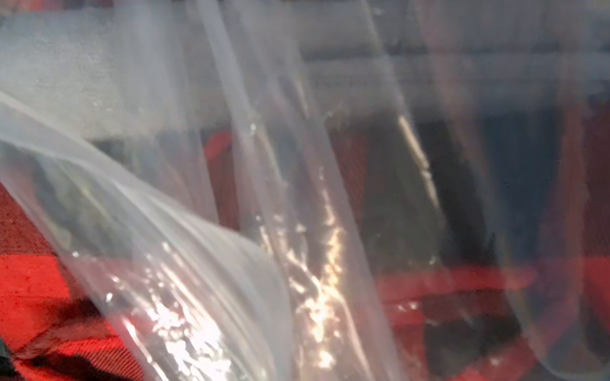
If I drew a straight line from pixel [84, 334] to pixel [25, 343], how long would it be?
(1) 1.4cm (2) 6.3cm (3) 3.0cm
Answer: (3) 3.0cm
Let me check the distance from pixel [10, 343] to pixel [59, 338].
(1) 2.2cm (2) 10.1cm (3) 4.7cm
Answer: (1) 2.2cm
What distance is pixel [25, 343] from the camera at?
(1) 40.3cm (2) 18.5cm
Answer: (2) 18.5cm
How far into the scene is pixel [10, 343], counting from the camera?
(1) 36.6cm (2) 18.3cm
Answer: (2) 18.3cm
